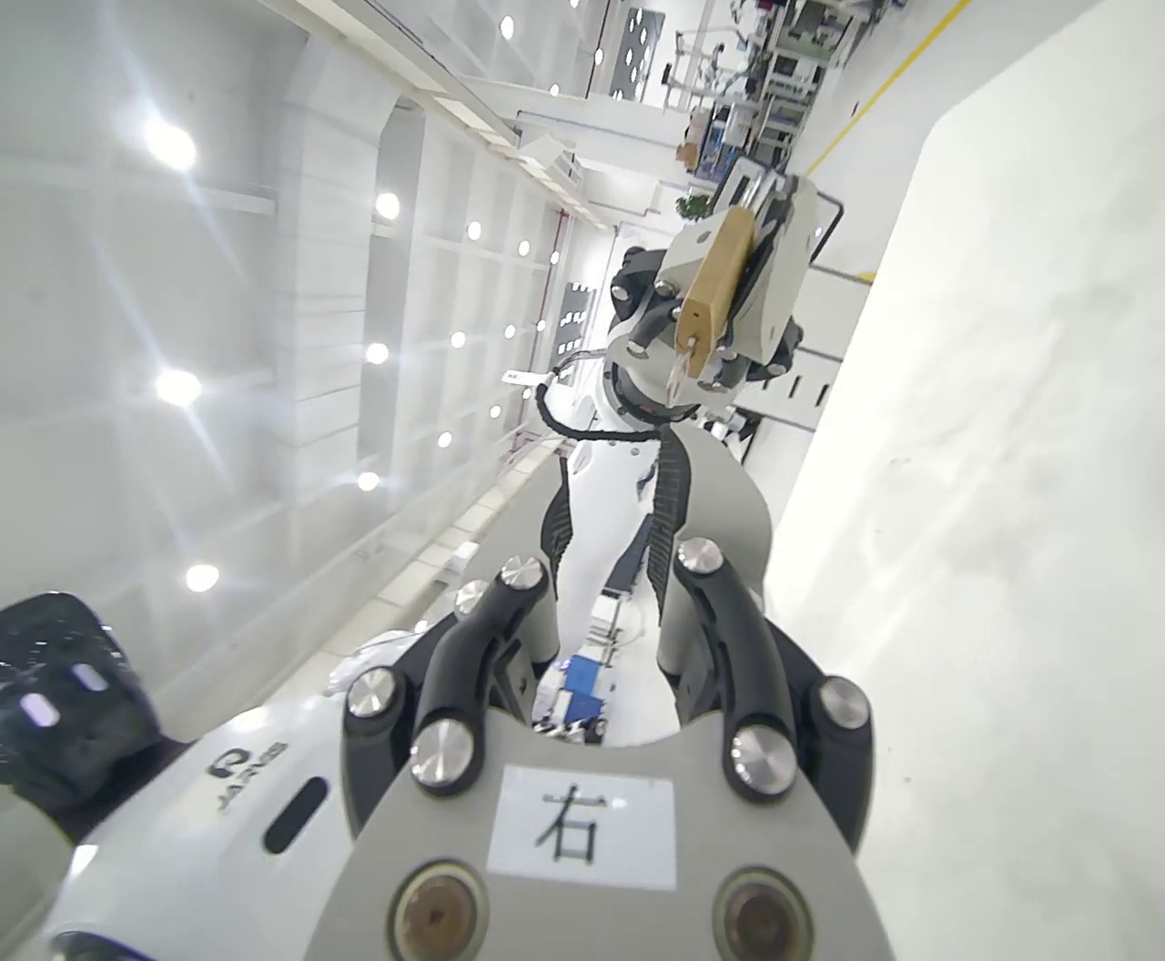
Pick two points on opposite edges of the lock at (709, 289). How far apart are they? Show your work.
Real size: about 1.4 cm
Edges: (691, 283), (732, 297)
Size in pixels = sqrt((732 - 691)^2 + (297 - 283)^2) = 43 px
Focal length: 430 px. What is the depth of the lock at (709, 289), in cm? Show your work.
Depth = focal length * real size / size in pixels = 430 * 1.4 / 43 = 14.0 cm
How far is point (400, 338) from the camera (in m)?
5.453
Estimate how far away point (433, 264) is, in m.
5.505
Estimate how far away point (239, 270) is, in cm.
364.6
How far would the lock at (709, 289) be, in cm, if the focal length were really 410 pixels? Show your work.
Depth = focal length * real size / size in pixels = 410 * 1.4 / 43 = 13.3 cm
